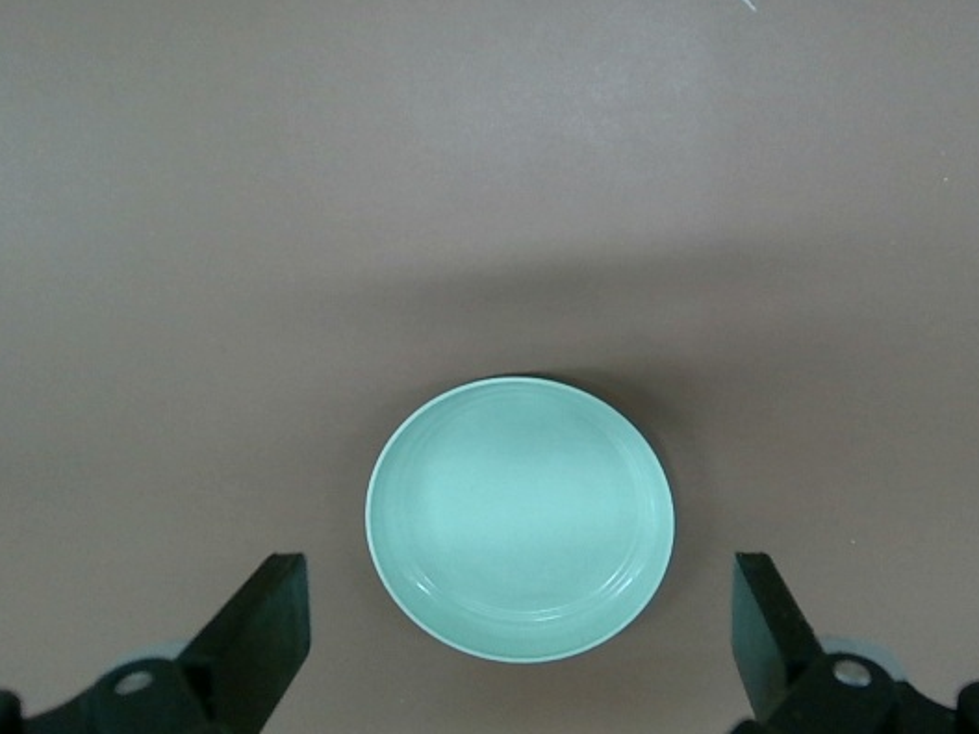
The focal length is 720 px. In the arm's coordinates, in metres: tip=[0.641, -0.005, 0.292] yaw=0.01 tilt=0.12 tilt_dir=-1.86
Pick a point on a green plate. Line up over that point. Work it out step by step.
Green plate: at (518, 510)
Where the gripper would land: (567, 301)
Gap right in the image: about -0.034 m
Gap up in the image: about -0.139 m
Image right, in the arm's axes = (cos(yaw), sin(yaw)) = (cos(0.01), sin(0.01)) = (1.000, 0.010)
Image up, in the arm's axes = (-sin(yaw), cos(yaw)) = (-0.010, 1.000)
Move = gap right * image right + gap up * image up = -0.034 * (1.000, 0.010) + (-0.139) * (-0.010, 1.000) = (-0.033, -0.139) m
Target = tip + move = (0.641, -0.005) + (-0.033, -0.139) = (0.608, -0.144) m
Length of the move = sqrt((-0.033)^2 + (-0.139)^2) = 0.143 m
Lined up before moving (within 0.02 m)? 0.143 >= 0.02, so no
